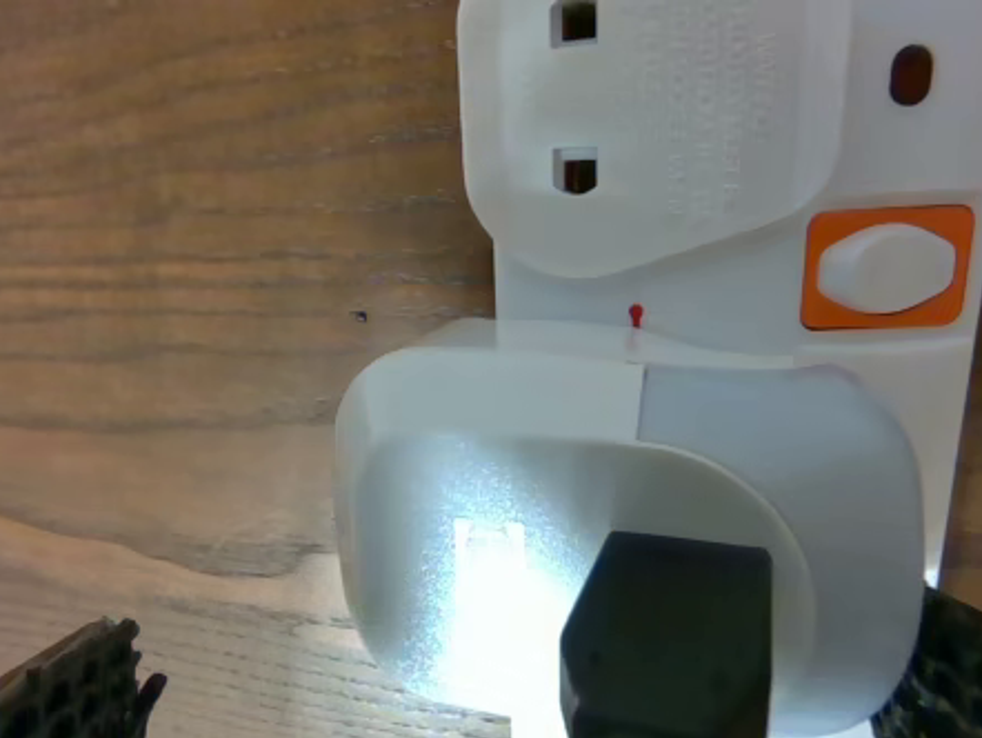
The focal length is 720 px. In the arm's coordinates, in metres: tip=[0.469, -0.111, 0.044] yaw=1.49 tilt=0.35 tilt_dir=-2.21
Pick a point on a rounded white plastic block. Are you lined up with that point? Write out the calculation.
Rounded white plastic block: at (885, 270)
Going straight down, the gripper lands at: (464, 661)
Error right in the image ≈ 0.048 m
Error up in the image ≈ 0.051 m
Image right, in the arm's axes = (cos(yaw), sin(yaw)) = (cos(1.49), sin(1.49)) = (0.081, 0.997)
Image up, in the arm's axes = (-sin(yaw), cos(yaw)) = (-0.997, 0.081)
Move = error right × image right + error up × image up = 0.048 × (0.081, 0.997) + 0.051 × (-0.997, 0.081) = (-0.047, 0.052) m
New position = tip + move = (0.469, -0.111) + (-0.047, 0.052) = (0.422, -0.059) m
Distance to move = √((-0.047)² + 0.052²) = 0.070 m
Lined up (within 0.02 m)? 0.070 ≥ 0.02, so no
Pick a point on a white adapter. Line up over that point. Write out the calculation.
White adapter: at (732, 152)
Going straight down, the gripper lands at: (464, 661)
Error right in the image ≈ 0.028 m
Error up in the image ≈ 0.065 m
Image right, in the arm's axes = (cos(yaw), sin(yaw)) = (cos(1.49), sin(1.49)) = (0.081, 0.997)
Image up, in the arm's axes = (-sin(yaw), cos(yaw)) = (-0.997, 0.081)
Move = error right × image right + error up × image up = 0.028 × (0.081, 0.997) + 0.065 × (-0.997, 0.081) = (-0.063, 0.033) m
New position = tip + move = (0.469, -0.111) + (-0.063, 0.033) = (0.406, -0.078) m
Distance to move = √((-0.063)² + 0.033²) = 0.071 m
Lined up before moving (within 0.02 m)? 0.071 ≥ 0.02, so no
